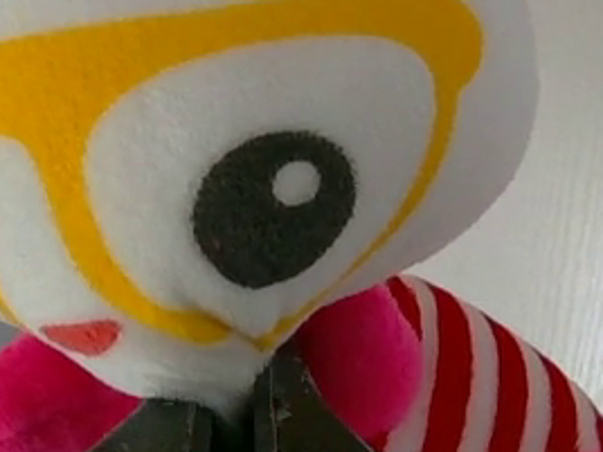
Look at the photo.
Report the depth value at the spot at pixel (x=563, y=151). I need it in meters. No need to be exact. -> Roughly 0.35 meters
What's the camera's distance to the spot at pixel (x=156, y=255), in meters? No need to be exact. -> Roughly 0.10 meters
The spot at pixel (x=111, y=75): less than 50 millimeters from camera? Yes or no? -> No
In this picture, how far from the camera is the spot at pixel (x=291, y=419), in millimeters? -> Roughly 101 millimeters
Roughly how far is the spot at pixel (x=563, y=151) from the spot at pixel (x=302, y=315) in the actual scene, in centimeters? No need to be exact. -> Roughly 27 centimeters
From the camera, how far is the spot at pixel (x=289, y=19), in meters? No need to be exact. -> Roughly 0.09 meters
